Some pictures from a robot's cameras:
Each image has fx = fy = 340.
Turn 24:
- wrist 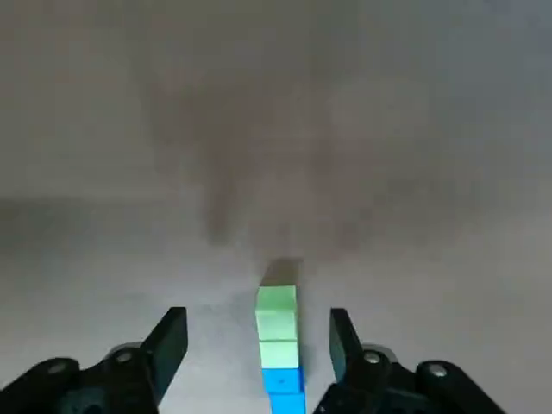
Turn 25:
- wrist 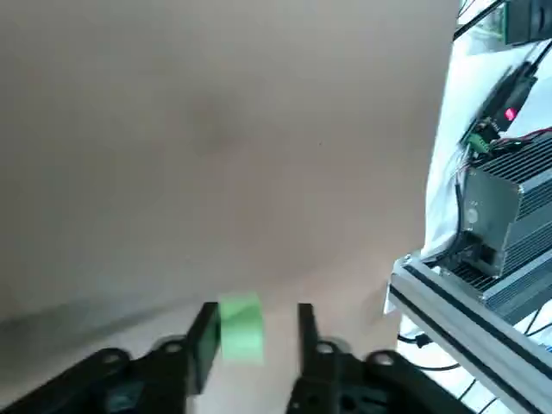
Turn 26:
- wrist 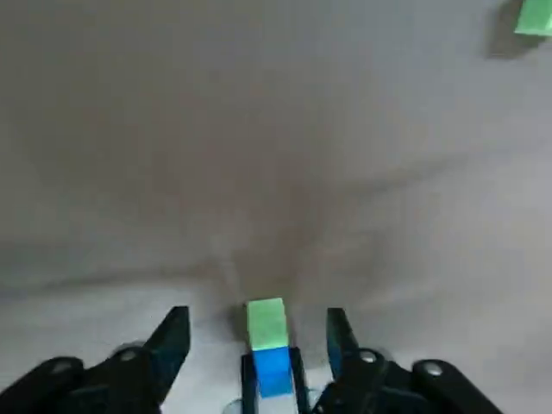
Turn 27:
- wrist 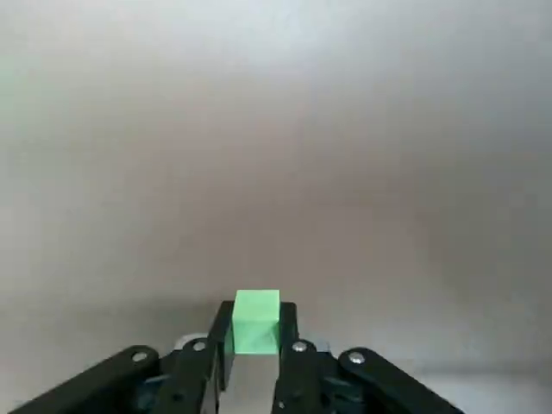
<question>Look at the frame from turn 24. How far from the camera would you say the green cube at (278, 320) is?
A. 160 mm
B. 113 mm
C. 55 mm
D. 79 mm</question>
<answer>A. 160 mm</answer>
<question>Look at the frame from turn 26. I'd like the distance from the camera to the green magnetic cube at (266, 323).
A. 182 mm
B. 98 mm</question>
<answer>A. 182 mm</answer>
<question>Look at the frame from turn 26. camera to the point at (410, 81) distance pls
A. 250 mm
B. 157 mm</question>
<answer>B. 157 mm</answer>
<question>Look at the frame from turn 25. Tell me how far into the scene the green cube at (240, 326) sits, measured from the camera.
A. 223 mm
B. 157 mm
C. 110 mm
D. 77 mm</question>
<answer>B. 157 mm</answer>
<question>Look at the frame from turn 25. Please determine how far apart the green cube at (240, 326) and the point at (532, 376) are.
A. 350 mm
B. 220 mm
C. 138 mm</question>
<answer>B. 220 mm</answer>
